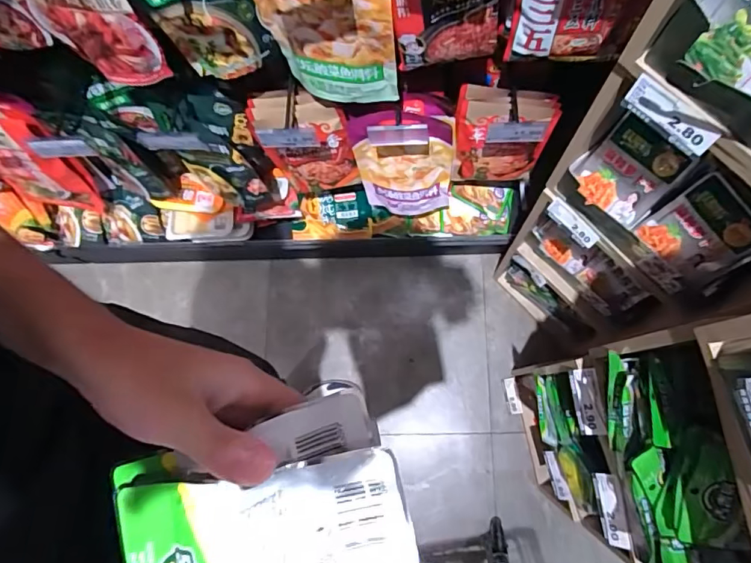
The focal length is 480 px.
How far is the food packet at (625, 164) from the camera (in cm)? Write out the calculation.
Edges: (586, 204), (660, 131)
Actual span ≈ 14.2 cm
Span in the image = √((660 − 586)² + (204 − 131)²) = 104 px
Distance from the camera = focal length × actual span ÷ span in the image = 480 × 14.2 ÷ 104 = 65.5 cm
